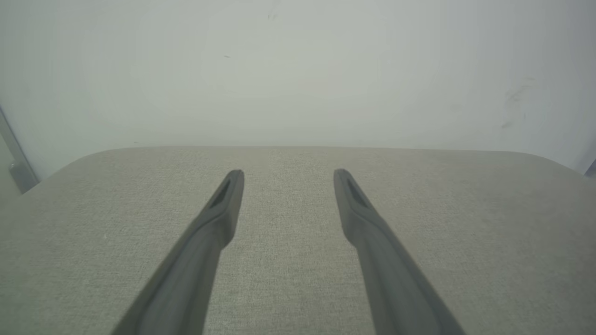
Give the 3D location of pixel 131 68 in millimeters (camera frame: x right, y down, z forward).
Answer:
(-401, -218, 540)

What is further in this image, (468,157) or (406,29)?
(406,29)

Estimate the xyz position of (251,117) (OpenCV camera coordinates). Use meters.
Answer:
(-0.126, -0.111, 0.618)

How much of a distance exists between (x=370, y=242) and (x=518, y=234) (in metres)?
0.341

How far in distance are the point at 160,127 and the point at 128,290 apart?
51.1cm

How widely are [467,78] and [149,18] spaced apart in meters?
0.818

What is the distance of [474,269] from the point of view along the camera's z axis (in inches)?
9.20

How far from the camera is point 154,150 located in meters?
0.450

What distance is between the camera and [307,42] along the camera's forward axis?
0.549m

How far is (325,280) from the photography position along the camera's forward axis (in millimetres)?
217

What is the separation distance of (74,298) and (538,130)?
115.0 cm

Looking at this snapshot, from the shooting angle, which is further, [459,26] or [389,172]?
[459,26]

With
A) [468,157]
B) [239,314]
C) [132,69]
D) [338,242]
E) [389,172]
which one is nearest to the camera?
[239,314]

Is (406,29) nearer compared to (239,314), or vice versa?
(239,314)

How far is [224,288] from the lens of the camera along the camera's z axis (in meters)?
0.205

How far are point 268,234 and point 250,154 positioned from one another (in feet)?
0.684

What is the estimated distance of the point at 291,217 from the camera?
11.18 inches

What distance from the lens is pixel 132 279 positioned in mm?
205

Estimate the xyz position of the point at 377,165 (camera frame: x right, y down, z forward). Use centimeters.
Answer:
(14.5, 1.3, 41.6)

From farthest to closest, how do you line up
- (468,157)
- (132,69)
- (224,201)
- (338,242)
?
(132,69)
(468,157)
(338,242)
(224,201)

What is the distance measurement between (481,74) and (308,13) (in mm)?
508

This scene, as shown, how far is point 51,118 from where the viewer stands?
0.573 meters

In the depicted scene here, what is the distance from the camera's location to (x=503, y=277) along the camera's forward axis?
0.227m
